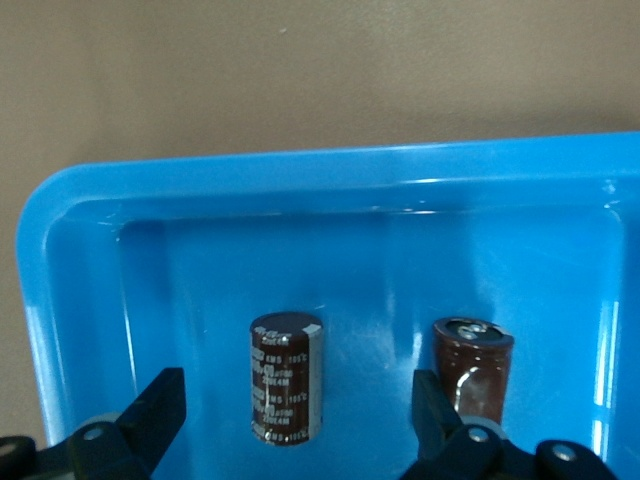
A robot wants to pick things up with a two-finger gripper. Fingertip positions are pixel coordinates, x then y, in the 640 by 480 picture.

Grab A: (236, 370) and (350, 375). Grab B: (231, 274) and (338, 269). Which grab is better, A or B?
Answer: A

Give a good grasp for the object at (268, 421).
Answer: [[237, 364], [349, 371]]

